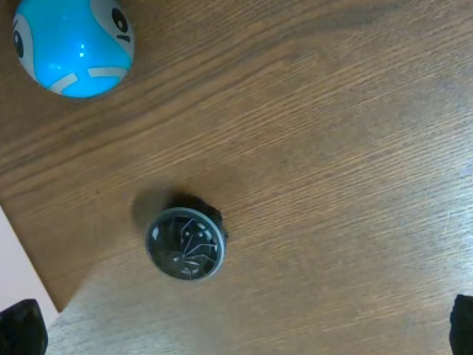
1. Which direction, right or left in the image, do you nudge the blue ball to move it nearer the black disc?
right
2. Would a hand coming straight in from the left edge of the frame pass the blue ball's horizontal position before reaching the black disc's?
yes
